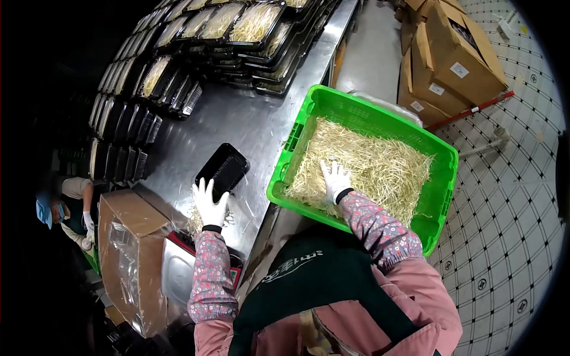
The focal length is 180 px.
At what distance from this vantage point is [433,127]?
1.217 m

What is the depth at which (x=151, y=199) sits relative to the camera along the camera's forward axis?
0.675 meters

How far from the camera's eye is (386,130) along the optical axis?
0.597 metres

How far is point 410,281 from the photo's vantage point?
0.663 ft

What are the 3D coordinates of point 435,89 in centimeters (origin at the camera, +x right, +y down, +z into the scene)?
(96.0, -58.0, 83.7)

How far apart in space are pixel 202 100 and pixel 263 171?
44.1cm

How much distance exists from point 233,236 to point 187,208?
0.743 feet

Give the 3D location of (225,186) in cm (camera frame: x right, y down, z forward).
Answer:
(-23.3, 3.6, 61.2)

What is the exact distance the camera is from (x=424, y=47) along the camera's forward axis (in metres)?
0.734

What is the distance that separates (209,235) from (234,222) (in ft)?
0.562

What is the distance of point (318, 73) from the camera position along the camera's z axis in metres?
0.624

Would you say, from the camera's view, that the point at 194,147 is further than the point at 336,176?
Yes

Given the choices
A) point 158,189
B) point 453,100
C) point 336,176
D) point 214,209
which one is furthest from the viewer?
point 453,100

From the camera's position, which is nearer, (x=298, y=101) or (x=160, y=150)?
(x=298, y=101)

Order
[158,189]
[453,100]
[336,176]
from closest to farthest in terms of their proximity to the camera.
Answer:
[336,176]
[158,189]
[453,100]

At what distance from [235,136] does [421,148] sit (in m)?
0.712

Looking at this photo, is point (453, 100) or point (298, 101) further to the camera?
point (453, 100)

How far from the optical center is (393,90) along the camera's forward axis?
1.346 metres

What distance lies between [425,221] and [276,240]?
1.134 meters

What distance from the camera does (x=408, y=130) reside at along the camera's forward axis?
516 millimetres

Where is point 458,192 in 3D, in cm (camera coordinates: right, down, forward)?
(112.8, 10.9, 84.7)

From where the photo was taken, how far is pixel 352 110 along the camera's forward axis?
58.8 centimetres

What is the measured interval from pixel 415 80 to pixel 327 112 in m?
0.937
